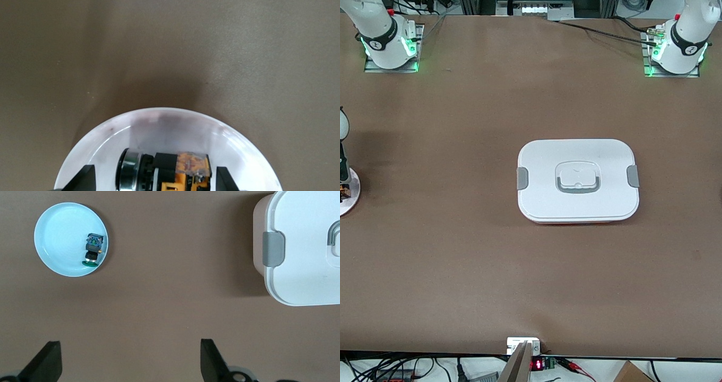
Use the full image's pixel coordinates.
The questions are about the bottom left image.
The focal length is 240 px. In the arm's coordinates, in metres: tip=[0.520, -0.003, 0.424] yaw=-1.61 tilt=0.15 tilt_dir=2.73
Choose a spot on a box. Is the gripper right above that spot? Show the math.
Box: at (310, 228)
Going straight down, the gripper lands at: (152, 241)
Offset right in the image ≈ 0.279 m
Offset up in the image ≈ 0.048 m
Image right, in the arm's axes = (cos(yaw), sin(yaw)) = (cos(-1.61), sin(-1.61)) = (-0.039, -0.999)
Image up, in the arm's axes = (-sin(yaw), cos(yaw)) = (0.999, -0.039)
Move = offset right × image right + offset up × image up = 0.279 × (-0.039, -0.999) + 0.048 × (0.999, -0.039) = (0.037, -0.281) m
New position = tip + move = (0.520, -0.003) + (0.037, -0.281) = (0.557, -0.284) m
Length of the move = √(0.037² + (-0.281)²) = 0.283 m
Lined up (within 0.02 m)? 0.283 ≥ 0.02, so no
